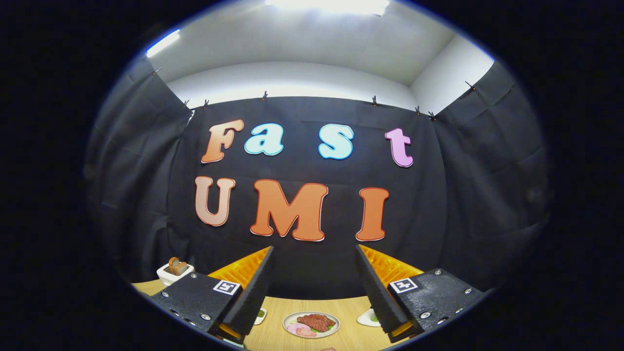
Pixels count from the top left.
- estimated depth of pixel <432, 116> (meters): 0.823
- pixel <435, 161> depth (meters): 0.768
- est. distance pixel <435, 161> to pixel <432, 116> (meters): 0.413
